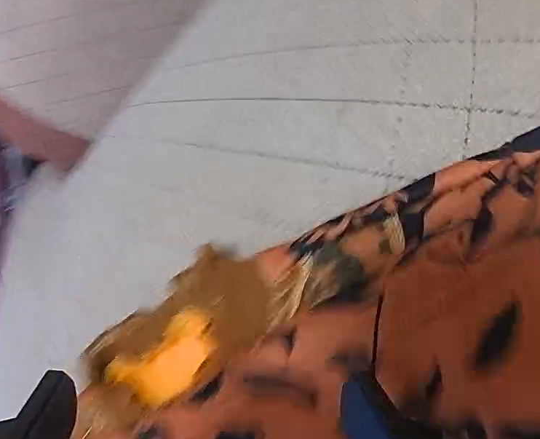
### Work out how far pixel <397, 351> is from the camera's viewpoint. Use mm. No need to be exact. Answer in JSON.
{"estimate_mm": 137}

### How far is pixel <206, 87> from me, looking through this camera (mm)? No need to be exact. Answer in JSON.
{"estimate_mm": 317}

### How long would a straight line from pixel <397, 351> to pixel <121, 327> be (mm)? No need to be exact. Answer in JSON.
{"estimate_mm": 197}

### How much farther from the camera is pixel <280, 112> than pixel <370, 428> (mm)? No need to be exact. Answer in JSON.
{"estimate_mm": 154}

### Of pixel <191, 285> and pixel <226, 17>, which one is farther from the camera? Answer in JSON.
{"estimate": "pixel <226, 17>"}

### Work out how far pixel <206, 87> is from pixel <280, 112>. Use mm. No need to be exact. Answer in JSON.
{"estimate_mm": 96}

### Measure the straight-line distance from pixel <191, 285> to pixel <226, 17>. Use mm. No need to be exact. Answer in JSON.
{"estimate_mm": 221}

### Checking: how far is pixel <121, 327> from my camera right now (mm)? No need to be exact. Answer in JSON.
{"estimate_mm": 275}

